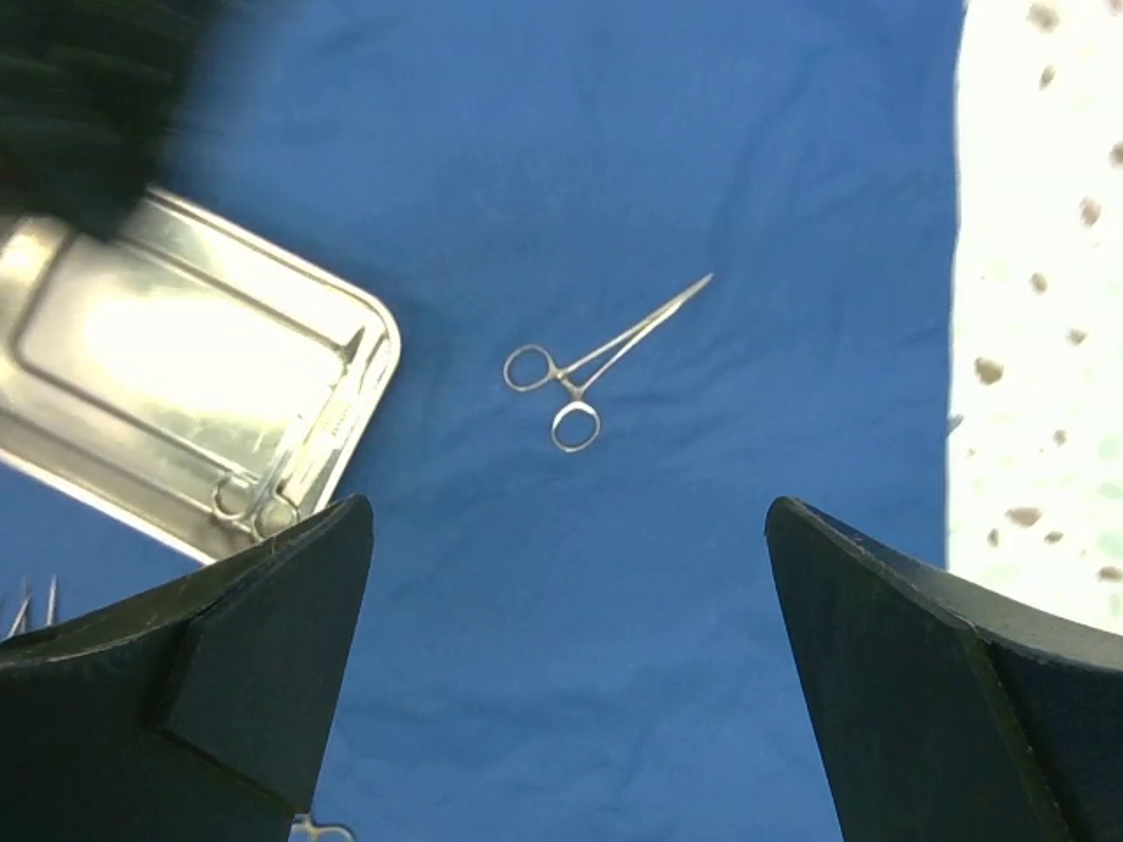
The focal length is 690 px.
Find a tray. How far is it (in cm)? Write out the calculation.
Location: (193, 376)
Endpoints: (94, 506), (236, 227)
Span in pixels = √((236 − 94)² + (506 − 227)²) = 313 px
Actual span ≈ 17.5 cm
Distance from the camera = focal length × actual span / span in pixels = 690 × 17.5 / 313 = 38.6 cm
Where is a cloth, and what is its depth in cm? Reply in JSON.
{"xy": [523, 171], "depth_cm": 38.3}
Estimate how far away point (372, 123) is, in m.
0.380
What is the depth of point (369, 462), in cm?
38.8
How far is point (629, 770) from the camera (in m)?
0.400
